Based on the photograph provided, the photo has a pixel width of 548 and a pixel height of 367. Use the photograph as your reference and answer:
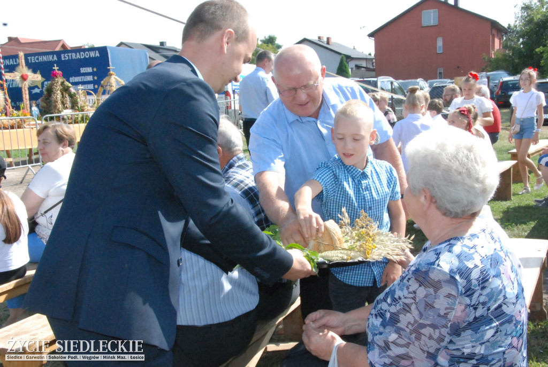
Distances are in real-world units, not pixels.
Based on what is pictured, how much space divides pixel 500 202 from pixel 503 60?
37.9m

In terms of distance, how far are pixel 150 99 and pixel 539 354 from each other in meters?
3.58

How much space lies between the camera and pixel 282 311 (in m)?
3.01

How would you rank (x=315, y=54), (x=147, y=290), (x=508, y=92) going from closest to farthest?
1. (x=147, y=290)
2. (x=315, y=54)
3. (x=508, y=92)

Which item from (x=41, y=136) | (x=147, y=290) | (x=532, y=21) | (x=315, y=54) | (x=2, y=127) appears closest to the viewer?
(x=147, y=290)

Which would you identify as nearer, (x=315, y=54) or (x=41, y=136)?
(x=315, y=54)

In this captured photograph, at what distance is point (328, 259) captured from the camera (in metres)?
2.37

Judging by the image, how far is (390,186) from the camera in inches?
112

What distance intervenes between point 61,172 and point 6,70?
62.5ft

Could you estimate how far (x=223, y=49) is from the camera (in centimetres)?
180

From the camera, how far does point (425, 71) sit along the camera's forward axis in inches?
1919

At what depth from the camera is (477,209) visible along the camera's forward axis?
172 cm

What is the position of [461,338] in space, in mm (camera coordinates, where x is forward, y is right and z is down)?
(1595, 669, 555)

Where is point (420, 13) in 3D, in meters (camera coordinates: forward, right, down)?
(49.72, 16.27, -18.92)

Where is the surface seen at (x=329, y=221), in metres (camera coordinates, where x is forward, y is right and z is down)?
(2.51, 0.31, 0.22)

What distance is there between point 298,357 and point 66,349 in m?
1.05

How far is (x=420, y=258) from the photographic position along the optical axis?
1688 millimetres

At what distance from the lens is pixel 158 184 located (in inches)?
62.4

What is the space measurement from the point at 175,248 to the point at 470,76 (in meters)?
7.86

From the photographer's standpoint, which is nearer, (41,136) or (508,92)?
(41,136)

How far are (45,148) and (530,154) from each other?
28.4 ft

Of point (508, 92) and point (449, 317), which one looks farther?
point (508, 92)

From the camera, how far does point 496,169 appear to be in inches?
68.7
